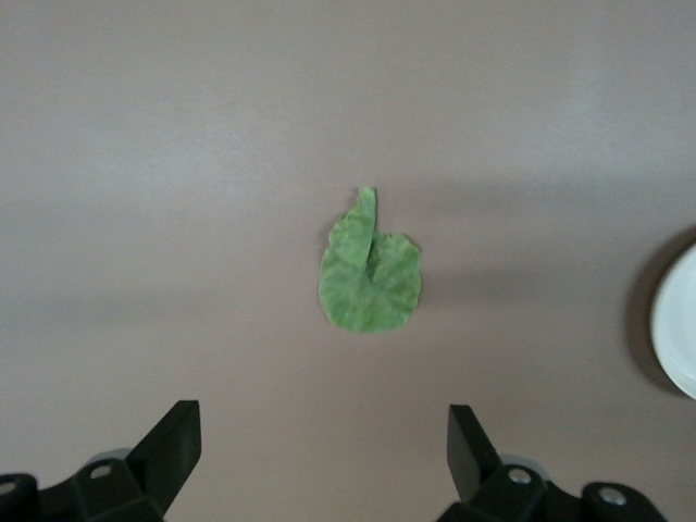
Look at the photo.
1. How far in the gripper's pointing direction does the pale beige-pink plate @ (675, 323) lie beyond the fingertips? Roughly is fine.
10 in
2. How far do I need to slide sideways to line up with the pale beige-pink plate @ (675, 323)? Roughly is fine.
Right by 13 in
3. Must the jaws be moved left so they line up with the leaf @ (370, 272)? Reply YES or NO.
NO
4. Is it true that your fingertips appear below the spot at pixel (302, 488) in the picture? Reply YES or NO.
NO
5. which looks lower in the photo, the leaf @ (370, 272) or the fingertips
The fingertips
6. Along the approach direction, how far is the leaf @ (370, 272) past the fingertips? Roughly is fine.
10 in
